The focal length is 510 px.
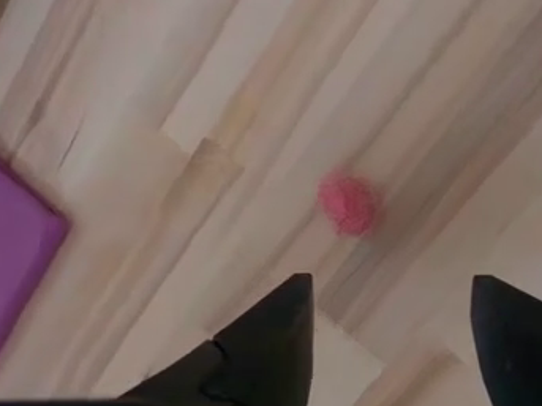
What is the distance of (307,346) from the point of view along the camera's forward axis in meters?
0.10

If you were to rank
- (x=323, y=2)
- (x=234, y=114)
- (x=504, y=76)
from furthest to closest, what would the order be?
(x=234, y=114) > (x=323, y=2) > (x=504, y=76)

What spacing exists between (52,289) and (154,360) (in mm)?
71

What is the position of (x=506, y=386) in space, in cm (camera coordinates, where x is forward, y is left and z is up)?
(8.3, -4.1, -3.2)

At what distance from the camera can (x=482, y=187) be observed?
207 millimetres

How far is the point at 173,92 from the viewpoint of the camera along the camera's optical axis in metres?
0.26

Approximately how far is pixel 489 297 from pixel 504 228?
12.8cm

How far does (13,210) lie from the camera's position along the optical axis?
296 millimetres

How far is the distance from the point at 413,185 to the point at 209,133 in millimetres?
102

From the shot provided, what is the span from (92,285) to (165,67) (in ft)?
0.40

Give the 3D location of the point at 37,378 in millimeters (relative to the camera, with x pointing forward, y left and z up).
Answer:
(308, 131, -100)

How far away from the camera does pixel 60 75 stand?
11.38 inches

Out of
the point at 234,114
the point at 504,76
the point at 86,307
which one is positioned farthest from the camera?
the point at 86,307

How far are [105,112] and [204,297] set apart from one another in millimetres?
109

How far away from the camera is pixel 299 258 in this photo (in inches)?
9.53

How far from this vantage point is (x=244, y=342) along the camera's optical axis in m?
0.07

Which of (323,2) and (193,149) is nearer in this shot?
(323,2)

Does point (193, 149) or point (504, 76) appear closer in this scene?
point (504, 76)

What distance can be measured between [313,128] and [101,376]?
0.585 feet

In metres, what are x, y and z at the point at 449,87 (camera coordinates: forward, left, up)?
(0.211, -0.076, 0.049)

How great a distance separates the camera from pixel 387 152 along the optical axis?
0.22m

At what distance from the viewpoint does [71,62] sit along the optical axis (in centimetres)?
28.6

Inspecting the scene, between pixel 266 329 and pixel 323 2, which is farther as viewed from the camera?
pixel 323 2
